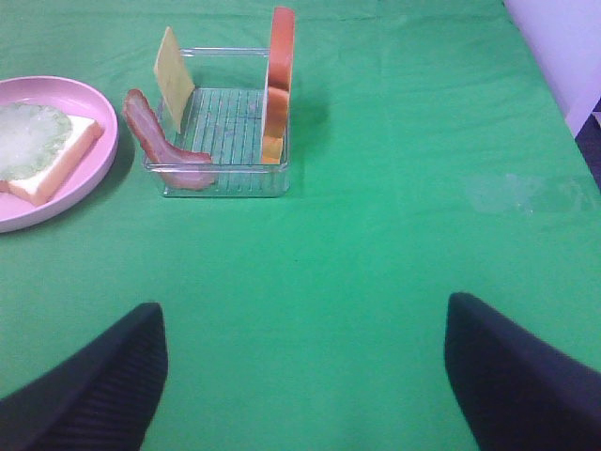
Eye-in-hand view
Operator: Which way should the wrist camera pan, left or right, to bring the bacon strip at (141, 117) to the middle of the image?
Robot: left
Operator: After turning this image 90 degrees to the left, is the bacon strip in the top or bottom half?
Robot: bottom
